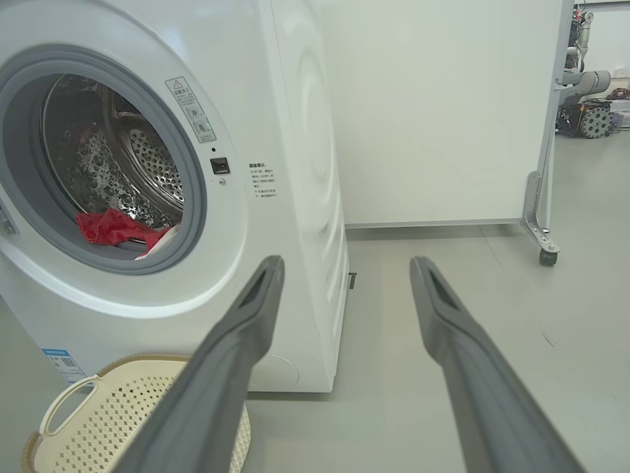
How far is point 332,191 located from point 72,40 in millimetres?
532

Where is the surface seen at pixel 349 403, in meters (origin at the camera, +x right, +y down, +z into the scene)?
(0.068, 0.340, 0.626)

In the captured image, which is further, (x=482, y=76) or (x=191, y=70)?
(x=482, y=76)

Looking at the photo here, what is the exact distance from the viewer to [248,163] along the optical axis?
431 mm

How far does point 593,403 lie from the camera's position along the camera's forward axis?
0.54m

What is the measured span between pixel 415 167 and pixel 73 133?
2.923 feet

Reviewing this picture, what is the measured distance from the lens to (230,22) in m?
0.37

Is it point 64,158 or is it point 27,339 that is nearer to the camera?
point 64,158

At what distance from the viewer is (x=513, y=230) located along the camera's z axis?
3.775 feet

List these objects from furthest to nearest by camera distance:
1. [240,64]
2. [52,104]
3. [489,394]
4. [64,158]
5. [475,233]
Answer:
[475,233] → [64,158] → [52,104] → [240,64] → [489,394]

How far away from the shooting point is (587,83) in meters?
2.30

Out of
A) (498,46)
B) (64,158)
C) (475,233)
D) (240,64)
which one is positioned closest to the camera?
(240,64)

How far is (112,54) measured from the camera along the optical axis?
41.7cm

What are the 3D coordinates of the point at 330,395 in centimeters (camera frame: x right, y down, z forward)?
(3.0, 33.4, 65.2)

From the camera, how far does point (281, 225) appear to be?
18.23 inches

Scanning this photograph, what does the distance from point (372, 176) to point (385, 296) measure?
41.4 centimetres

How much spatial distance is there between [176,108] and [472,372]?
0.47 meters

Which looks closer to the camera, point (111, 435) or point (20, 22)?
point (20, 22)

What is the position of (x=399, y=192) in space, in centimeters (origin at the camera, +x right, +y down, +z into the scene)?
(28.4, -15.1, 109.5)

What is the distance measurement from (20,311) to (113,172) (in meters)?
0.34

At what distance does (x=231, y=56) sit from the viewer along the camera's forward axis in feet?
1.26

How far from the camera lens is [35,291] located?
1.973ft

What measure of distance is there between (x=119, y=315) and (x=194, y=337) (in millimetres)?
142
